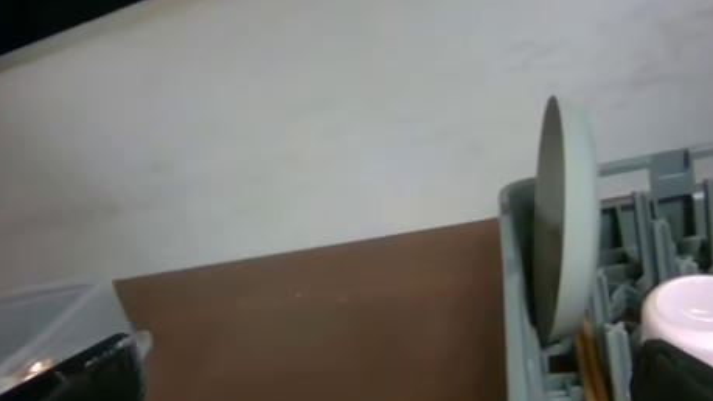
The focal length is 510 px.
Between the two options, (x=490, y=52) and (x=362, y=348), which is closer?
(x=362, y=348)

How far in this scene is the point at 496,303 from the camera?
1.596 ft

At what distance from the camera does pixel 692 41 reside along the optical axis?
50.1 centimetres

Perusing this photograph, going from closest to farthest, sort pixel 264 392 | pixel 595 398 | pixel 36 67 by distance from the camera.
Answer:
pixel 595 398 → pixel 264 392 → pixel 36 67

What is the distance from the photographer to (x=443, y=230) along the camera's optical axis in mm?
654

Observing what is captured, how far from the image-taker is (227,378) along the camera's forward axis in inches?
20.46

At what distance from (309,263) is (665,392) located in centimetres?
62.4

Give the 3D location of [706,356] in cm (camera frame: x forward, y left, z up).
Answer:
(22.8, -16.3, -7.3)

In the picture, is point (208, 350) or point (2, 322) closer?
point (208, 350)

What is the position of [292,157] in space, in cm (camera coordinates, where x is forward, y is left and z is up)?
(68.5, 8.5, 5.8)

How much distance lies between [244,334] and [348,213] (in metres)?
0.21

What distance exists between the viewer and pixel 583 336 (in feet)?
1.18

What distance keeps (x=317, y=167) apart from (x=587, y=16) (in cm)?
37.3

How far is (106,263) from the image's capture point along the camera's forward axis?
0.86 metres

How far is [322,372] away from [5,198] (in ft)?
2.25

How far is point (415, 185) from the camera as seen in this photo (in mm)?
655

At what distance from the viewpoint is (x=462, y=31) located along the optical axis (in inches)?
22.04

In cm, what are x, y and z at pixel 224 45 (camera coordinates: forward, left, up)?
(64.4, 16.8, 19.8)

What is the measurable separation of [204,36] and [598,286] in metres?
0.54

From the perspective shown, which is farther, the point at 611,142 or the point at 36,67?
the point at 36,67

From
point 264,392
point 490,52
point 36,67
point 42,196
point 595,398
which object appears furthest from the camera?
point 42,196

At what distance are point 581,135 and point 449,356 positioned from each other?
229mm

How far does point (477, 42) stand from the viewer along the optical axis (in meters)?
0.56
